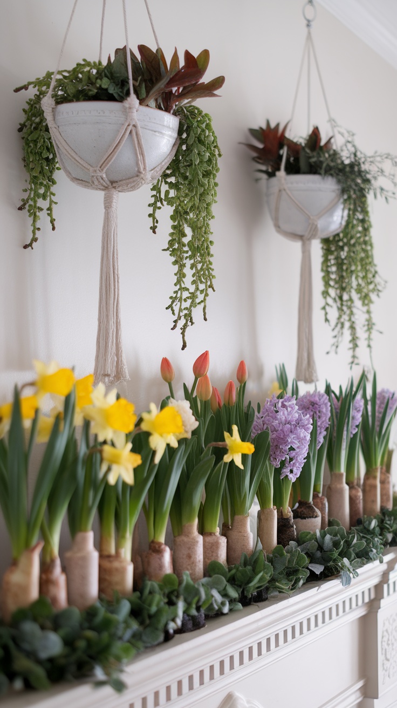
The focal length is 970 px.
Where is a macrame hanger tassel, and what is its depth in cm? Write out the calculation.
Pixel: (110, 301)
Edges: (110, 188), (110, 383)
Size in pixels = 383 − 188 = 195 px
True size ≈ 31.6 cm
Depth = focal length × true size / size in pixels = 970 × 31.6 / 195 = 157.2 cm
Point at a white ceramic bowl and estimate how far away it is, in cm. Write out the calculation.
Pixel: (104, 130)
Edges: (59, 131), (174, 140)
Size in pixels = √((174 − 59)² + (140 − 131)²) = 115 px
True size ≈ 17.6 cm
Depth = focal length × true size / size in pixels = 970 × 17.6 / 115 = 148.5 cm
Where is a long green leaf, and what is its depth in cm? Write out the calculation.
Pixel: (17, 481)
Edges: (15, 386), (18, 557)
Size in pixels = √((18 − 15)² + (557 − 386)²) = 171 px
True size ≈ 22.9 cm
Depth = focal length × true size / size in pixels = 970 × 22.9 / 171 = 129.9 cm
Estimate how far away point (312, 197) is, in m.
1.976
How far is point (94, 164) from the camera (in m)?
1.498
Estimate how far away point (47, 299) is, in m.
1.592
